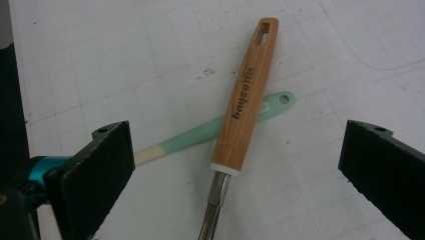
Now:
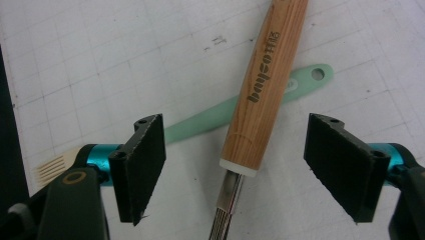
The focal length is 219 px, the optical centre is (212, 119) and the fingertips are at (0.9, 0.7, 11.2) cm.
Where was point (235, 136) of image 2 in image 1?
[222, 144]
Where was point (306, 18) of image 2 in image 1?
[274, 58]
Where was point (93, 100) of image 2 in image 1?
[102, 118]
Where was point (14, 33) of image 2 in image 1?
[31, 60]
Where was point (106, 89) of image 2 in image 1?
[114, 109]
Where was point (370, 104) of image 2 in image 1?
[323, 122]
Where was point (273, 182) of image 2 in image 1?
[252, 184]
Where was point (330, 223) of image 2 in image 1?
[296, 215]
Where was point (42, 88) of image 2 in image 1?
[55, 107]
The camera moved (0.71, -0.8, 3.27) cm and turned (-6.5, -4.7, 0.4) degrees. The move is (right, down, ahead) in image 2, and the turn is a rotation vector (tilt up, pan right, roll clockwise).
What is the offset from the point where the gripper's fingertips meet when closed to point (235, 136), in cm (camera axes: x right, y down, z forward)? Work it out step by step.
Match in image 1: (222, 144)
Lens distortion: small
Without the rotation = (222, 144) rotated by (6.5, 4.7, -0.4) degrees = (240, 119)
Parallax in y = 119 - 136 = -17 px
Pixels from centre = 119 - 119 = 0 px
Depth = (focal length * move down - pixels from centre * move ahead) / parallax = (219 * (-0.8) - 0 * 3.27) / (-17) = (-175.2 - 0) / (-17) = -175.2 / (-17) = 10.3 cm
Right of the camera = (x - centre x) * depth / focal length = (235 - 212) * 10.3 / 219 = 1.1 cm
Down from the camera = (y - centre y) * depth / focal length = (136 - 119) * 10.3 / 219 = 0.8 cm
Offset = (right, down, depth) - fingertips = (1.1, 0.8, 10.3) - (0.9, 0.7, 11.2) = (0.2, 0.1, -0.9) cm
Between the fingers? yes
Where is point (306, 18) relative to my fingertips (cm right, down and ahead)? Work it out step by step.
Match in image 1: (274, 58)
Lens distortion: small, but there's too little parallax to triangulate reliably
Estimated depth ≈ 13.3 cm
Right of the camera = (x - centre x) * depth / focal length = (306 - 212) * 13.3 / 219 = 5.7 cm
Down from the camera = (y - centre y) * depth / focal length = (18 - 119) * 13.3 / 219 = -6.1 cm
Offset = (right, down, depth) - fingertips = (5.7, -6.1, 13.3) - (0.9, 0.7, 11.2) = (4.8, -6.8, 2.1) cm
Between the fingers? no
